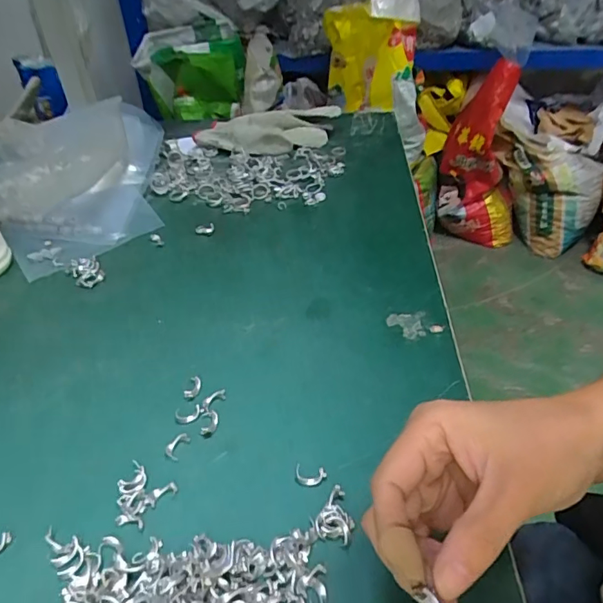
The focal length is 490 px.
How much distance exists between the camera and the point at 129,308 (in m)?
0.452

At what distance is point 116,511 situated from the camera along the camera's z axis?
306mm

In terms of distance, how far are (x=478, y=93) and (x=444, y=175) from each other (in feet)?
0.911

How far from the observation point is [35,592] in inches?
10.81

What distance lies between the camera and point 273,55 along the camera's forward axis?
5.445 feet

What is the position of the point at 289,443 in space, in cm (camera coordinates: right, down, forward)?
(-0.8, 9.7, 33.9)

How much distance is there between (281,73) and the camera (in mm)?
1584

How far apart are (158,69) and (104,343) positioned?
140.4 centimetres

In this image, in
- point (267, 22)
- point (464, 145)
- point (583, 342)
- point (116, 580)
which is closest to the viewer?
point (116, 580)

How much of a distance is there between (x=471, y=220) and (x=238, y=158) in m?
1.282

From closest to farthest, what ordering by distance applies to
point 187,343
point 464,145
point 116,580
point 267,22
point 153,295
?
point 116,580
point 187,343
point 153,295
point 464,145
point 267,22

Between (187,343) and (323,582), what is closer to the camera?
(323,582)

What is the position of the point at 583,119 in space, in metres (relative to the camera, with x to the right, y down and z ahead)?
(1.000, -0.644, 1.751)

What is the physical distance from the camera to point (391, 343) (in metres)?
0.406

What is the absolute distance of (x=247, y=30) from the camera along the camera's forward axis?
5.243 feet

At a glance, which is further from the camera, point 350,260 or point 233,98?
point 233,98

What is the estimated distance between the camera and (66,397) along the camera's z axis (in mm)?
375

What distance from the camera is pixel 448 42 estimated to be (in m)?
1.612

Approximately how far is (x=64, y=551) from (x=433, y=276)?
0.364 m

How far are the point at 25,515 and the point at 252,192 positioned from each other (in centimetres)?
40.9

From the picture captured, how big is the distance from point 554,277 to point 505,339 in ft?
1.306

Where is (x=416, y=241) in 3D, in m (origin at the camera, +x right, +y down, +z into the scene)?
(0.119, -0.062, 0.512)

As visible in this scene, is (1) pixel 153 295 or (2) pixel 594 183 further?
(2) pixel 594 183
